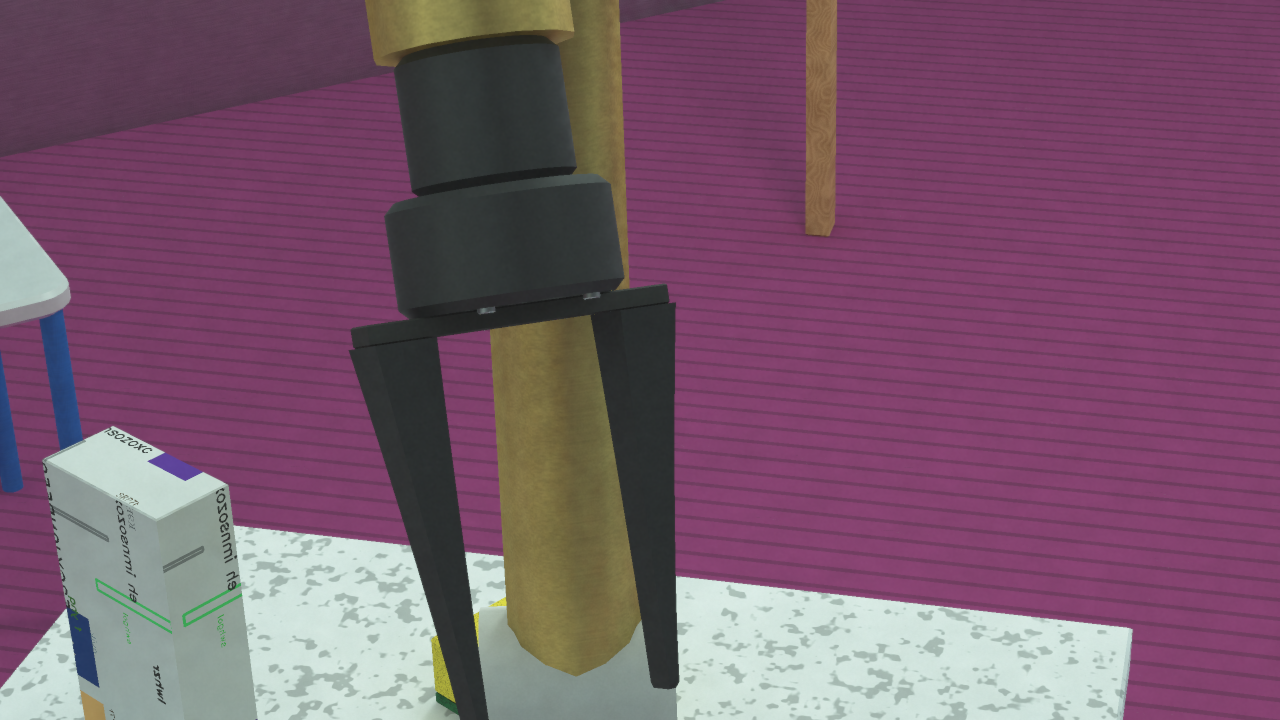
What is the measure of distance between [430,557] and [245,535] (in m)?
0.78

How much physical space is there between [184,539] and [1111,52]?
3.72m

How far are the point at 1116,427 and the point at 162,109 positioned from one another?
76.81 inches

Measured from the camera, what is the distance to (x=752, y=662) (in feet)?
4.28

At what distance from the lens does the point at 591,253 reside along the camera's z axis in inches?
26.78

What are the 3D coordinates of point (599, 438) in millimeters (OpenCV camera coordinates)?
(-16, 32, 993)

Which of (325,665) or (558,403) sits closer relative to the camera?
(558,403)

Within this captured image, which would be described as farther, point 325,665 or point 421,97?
point 325,665

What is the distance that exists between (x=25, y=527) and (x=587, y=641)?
2.34 m

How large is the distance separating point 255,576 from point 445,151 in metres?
0.75

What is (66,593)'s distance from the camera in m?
1.22

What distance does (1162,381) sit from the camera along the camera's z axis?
3486 millimetres

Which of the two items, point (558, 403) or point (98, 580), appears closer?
point (558, 403)

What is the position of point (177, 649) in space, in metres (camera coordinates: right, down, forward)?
(-0.222, 0.139, 1.171)

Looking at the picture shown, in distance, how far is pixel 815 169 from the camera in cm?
389.3

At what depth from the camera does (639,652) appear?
3.391ft

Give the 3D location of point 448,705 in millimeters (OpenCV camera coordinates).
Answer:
(-100, 180, 1272)

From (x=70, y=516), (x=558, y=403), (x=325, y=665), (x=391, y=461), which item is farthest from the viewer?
(x=325, y=665)

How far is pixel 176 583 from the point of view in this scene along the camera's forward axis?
3.797 ft

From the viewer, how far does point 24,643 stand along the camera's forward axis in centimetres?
298.1

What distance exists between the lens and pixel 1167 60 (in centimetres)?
459.4

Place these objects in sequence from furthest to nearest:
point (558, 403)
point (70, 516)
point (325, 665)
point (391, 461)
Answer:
point (325, 665) → point (70, 516) → point (558, 403) → point (391, 461)

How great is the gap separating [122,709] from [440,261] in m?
0.63
